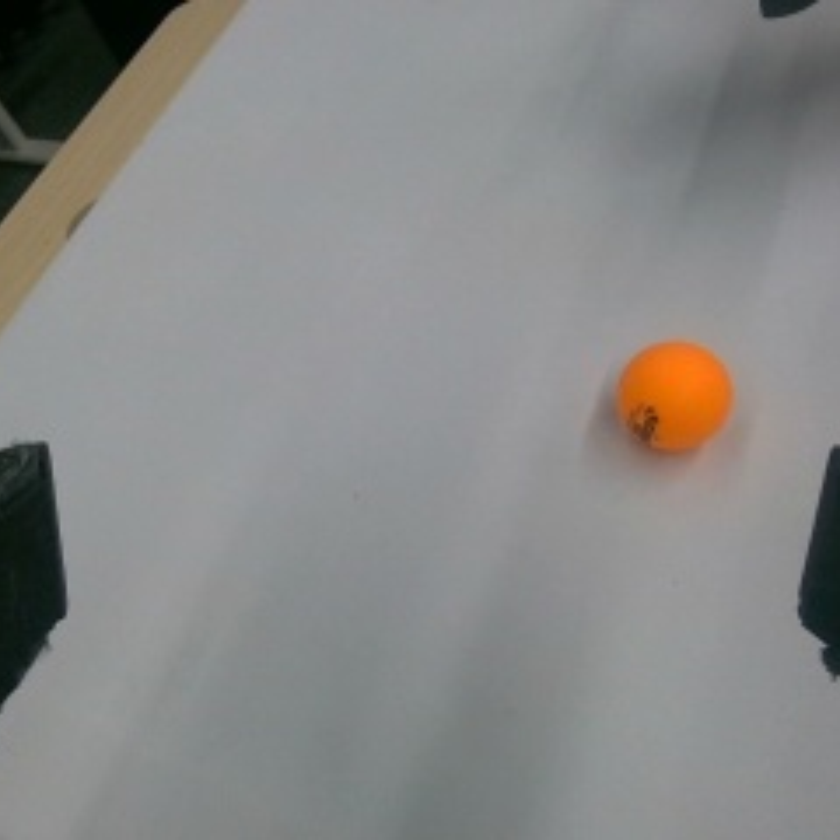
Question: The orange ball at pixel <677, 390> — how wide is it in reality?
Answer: roughly 3.8 centimeters

